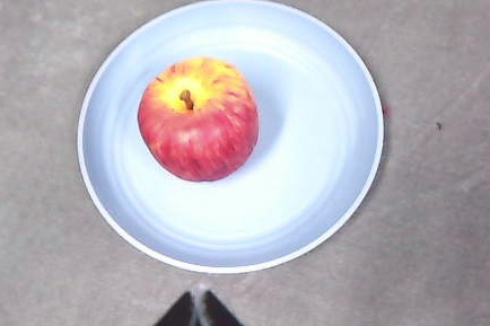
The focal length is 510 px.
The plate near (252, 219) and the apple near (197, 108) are 8.7 cm apart.
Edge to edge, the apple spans 6.9 cm.
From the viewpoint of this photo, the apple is 29.0 cm away.
